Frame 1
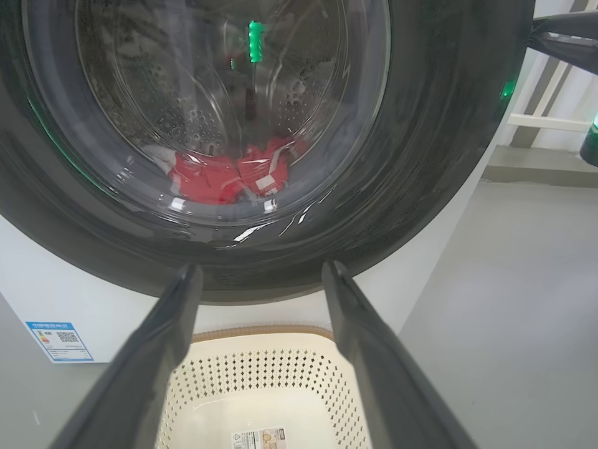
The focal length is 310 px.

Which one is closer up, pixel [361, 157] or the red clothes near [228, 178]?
pixel [361, 157]
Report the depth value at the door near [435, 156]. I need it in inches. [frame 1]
11.0 inches
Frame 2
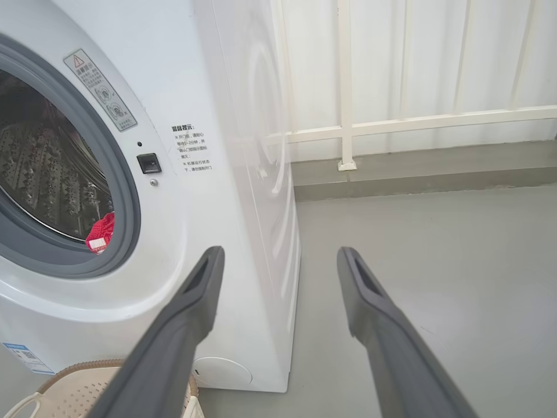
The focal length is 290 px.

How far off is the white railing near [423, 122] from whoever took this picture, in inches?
37.0 inches
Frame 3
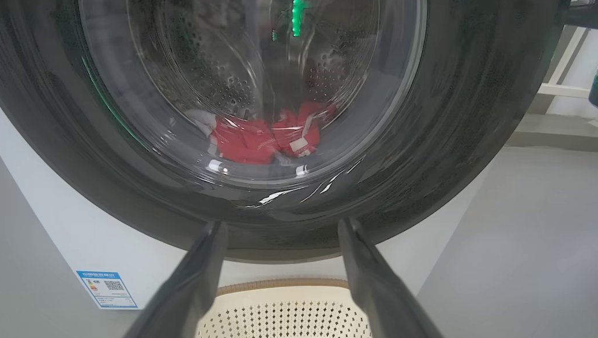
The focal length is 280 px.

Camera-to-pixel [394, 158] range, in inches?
12.0 inches
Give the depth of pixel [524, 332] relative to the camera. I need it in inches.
20.5 inches
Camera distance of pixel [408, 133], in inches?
11.4 inches
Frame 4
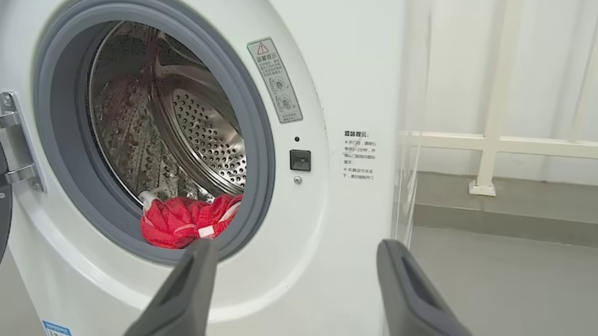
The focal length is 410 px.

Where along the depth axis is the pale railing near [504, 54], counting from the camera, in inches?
38.1 inches
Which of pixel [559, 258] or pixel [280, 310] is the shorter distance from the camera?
pixel [280, 310]
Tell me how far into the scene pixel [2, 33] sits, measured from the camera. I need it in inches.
18.2 inches
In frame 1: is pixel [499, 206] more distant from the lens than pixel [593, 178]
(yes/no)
no
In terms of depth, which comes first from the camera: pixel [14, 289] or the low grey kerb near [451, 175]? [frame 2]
pixel [14, 289]
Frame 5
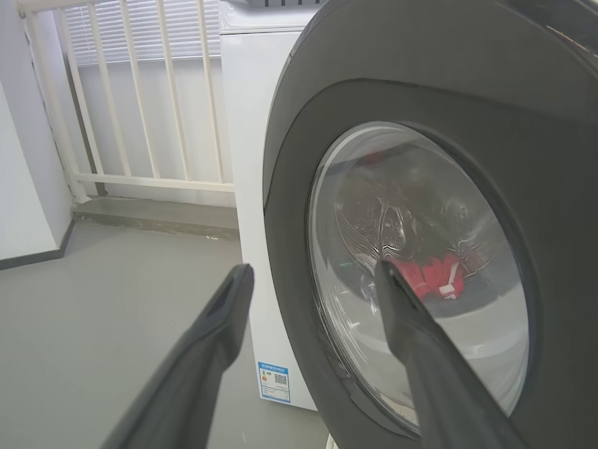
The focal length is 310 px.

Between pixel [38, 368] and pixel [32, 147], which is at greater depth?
pixel [32, 147]
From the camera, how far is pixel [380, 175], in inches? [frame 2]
39.2 inches
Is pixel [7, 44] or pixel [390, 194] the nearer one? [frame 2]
pixel [7, 44]
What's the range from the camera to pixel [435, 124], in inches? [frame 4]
44.1 inches
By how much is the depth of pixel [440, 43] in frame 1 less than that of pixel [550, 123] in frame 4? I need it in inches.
32.8 inches
